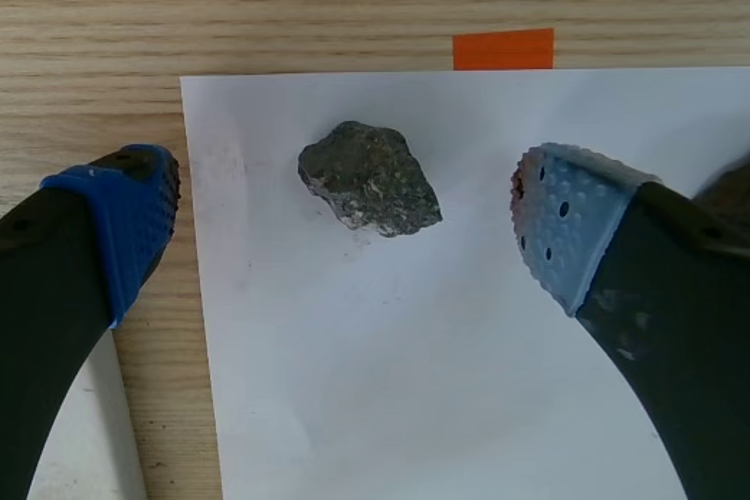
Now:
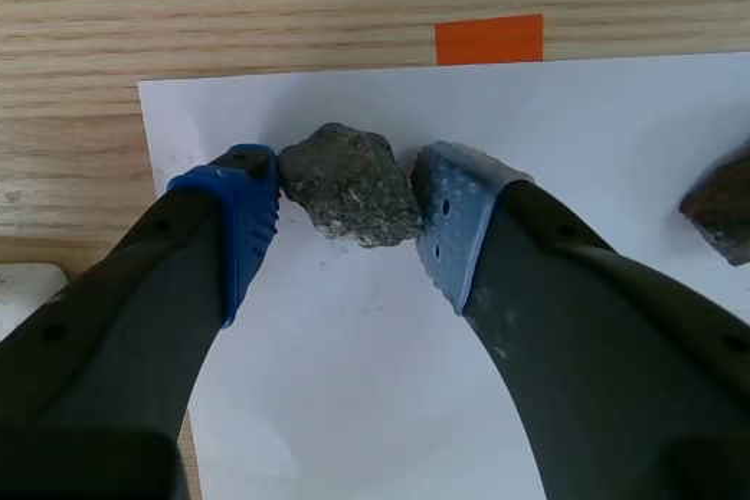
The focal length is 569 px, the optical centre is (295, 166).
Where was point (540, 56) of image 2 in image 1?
[550, 65]
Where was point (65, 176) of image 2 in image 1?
hidden
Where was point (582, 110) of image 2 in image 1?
[588, 119]
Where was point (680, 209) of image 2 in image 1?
hidden
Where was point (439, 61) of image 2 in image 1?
[456, 69]
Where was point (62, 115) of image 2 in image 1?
[100, 113]
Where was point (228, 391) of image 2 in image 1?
[245, 378]
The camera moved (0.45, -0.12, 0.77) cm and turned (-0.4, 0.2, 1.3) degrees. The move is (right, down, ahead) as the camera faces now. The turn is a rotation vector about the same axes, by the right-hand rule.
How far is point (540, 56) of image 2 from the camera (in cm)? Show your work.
Match in image 1: (550, 65)
Lens distortion: small
Without the rotation = (550, 65) rotated by (0.4, -0.2, -1.3) degrees = (546, 55)
Parallax in x = 546 − 540 = 6 px, too small to triangulate
Depth ≈ 10.8 cm
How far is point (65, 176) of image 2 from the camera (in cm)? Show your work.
Match in image 1: hidden, so can't triangulate
Depth ≈ 12.2 cm
